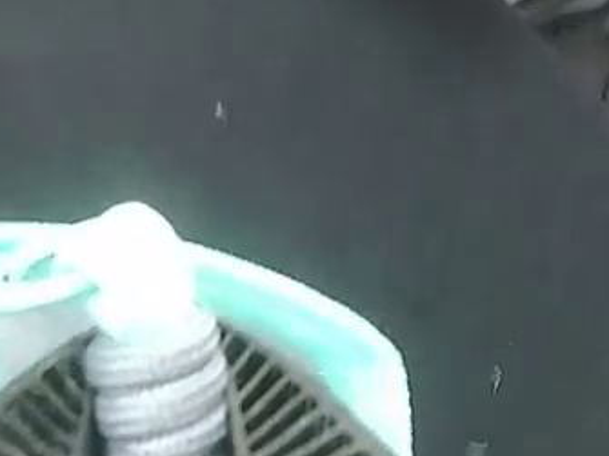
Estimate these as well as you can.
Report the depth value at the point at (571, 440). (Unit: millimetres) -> It's roughly 403 millimetres from the lens.
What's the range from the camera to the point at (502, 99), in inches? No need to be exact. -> Roughly 18 inches.
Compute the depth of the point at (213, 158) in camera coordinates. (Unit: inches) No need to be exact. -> Roughly 15 inches.
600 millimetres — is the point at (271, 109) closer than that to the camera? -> Yes
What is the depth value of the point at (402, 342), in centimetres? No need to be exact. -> It's 39 centimetres away.
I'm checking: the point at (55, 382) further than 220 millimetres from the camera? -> No
